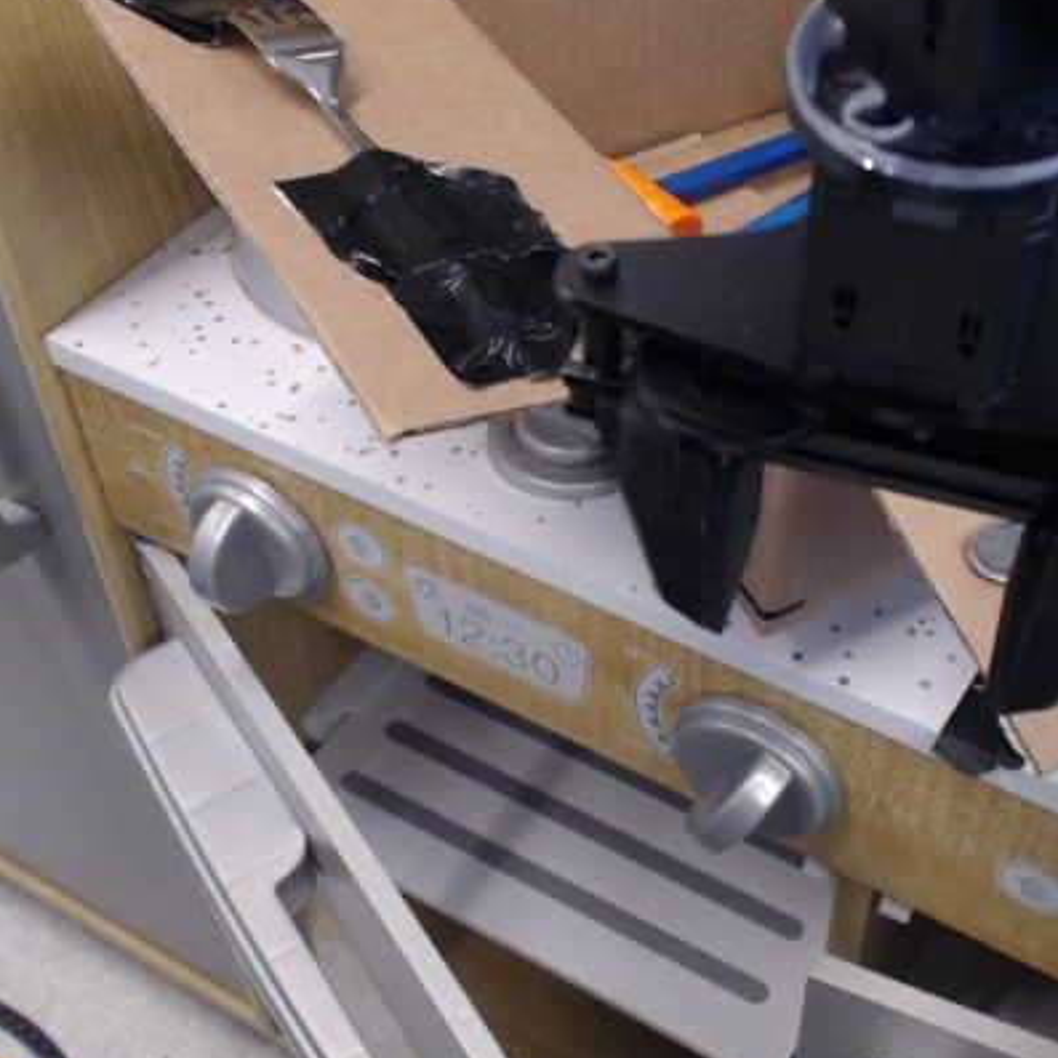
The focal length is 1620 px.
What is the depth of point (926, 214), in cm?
19.1
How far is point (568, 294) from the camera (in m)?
0.23
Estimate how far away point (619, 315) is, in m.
0.23
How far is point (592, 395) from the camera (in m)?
0.24
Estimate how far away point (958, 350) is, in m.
0.21
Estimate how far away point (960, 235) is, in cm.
19.2
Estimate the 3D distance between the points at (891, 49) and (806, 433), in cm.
7.1
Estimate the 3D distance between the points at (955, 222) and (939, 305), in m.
0.01
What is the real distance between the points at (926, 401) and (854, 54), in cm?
4.9
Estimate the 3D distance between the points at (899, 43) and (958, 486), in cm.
7.8
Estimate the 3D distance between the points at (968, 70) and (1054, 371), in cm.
6.1
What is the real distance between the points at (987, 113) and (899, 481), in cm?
7.5
